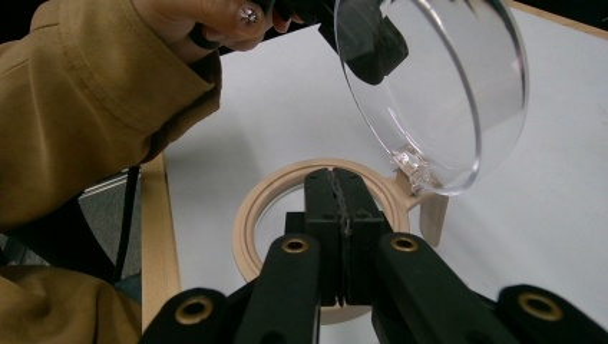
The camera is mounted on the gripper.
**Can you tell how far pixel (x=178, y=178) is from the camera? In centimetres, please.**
It's 30.2 cm away.

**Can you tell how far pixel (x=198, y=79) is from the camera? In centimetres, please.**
It's 21.8 cm away.

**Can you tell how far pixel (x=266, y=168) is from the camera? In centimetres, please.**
It's 29.6 cm away.

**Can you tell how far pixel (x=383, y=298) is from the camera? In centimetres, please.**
It's 7.1 cm away.

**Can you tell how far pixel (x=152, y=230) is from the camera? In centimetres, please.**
It's 26.7 cm away.

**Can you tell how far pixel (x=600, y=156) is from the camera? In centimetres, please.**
It's 24.8 cm away.

